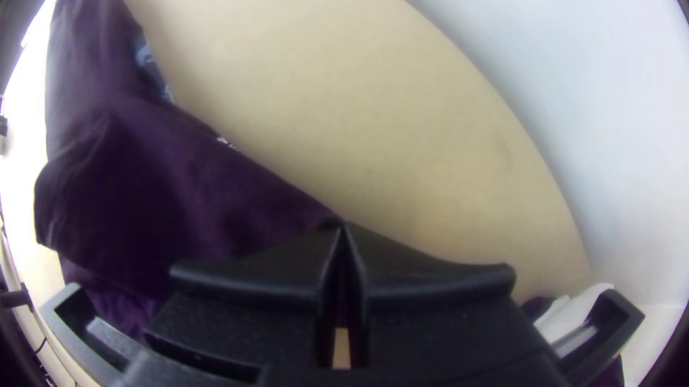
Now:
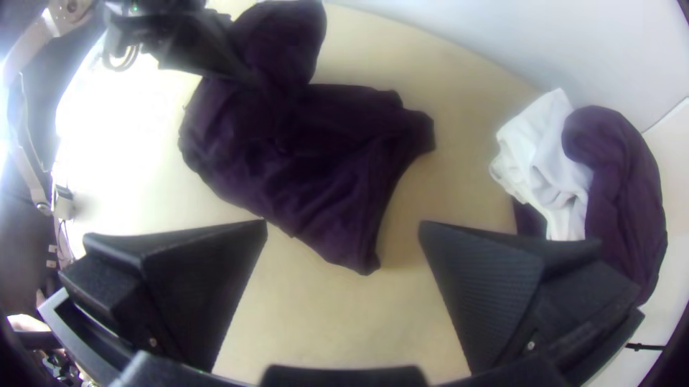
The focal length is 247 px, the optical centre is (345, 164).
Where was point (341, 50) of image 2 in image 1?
[306, 54]
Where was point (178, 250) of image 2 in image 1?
on the gripper
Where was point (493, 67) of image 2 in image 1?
[553, 190]
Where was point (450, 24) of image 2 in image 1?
[523, 77]
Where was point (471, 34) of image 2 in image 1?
[543, 108]
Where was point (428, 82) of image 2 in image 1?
[442, 196]
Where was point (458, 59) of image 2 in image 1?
[514, 161]
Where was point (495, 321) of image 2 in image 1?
on the gripper
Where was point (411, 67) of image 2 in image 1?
[428, 148]
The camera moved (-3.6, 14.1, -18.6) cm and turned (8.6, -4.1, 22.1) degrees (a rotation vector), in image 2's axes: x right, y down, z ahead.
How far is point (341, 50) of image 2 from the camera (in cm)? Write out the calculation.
In image 1: (306, 54)
Lens distortion: too large to triangulate
Depth ≈ 36.8 cm
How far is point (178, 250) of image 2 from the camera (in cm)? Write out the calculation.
In image 1: it moves with the camera, so can't triangulate
Depth ≈ 4.7 cm
